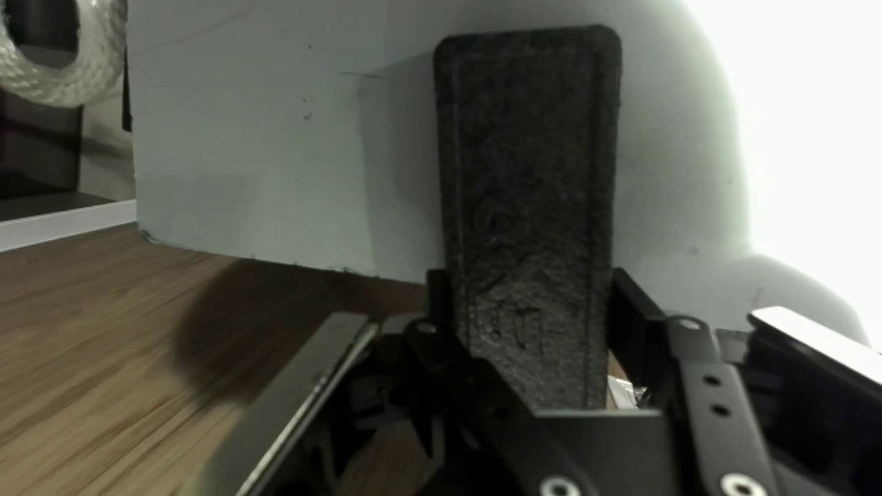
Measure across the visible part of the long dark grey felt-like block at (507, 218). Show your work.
Real size ~ 5.0 cm
Endpoints: (443, 220), (612, 216)
Size in pixels = sqrt((612 - 443)**2 + (220 - 216)**2) = 169 px
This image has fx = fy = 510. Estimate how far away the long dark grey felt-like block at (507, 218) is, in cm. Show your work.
Distance = focal length * real size / size in pixels = 510 * 5.0 / 169 = 15.1 cm
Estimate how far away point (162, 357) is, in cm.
60.7
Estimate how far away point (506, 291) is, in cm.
15.9
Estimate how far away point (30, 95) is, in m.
0.24
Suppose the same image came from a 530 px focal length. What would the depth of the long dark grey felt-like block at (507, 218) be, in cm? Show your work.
Distance = focal length * real size / size in pixels = 530 * 5.0 / 169 = 15.7 cm
